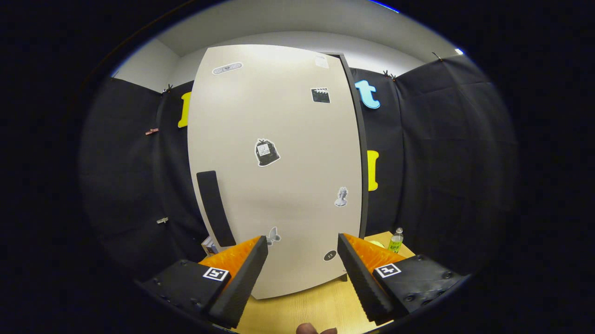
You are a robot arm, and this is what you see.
Prompt: Estimate depth: the small bottle at (395,240). Round it.
Response: 51 cm

Prompt: Estimate depth: the spot at (338,282). Round it.
Response: 46 cm

Prompt: Estimate depth: the spot at (370,100). Round it.
Response: 86 cm

Prompt: Estimate depth: the spot at (195,215). Round it.
Response: 77 cm

Prompt: Estimate depth: the spot at (382,144). Round it.
Response: 91 cm

Prompt: Estimate depth: the spot at (363,95). Round it.
Response: 85 cm

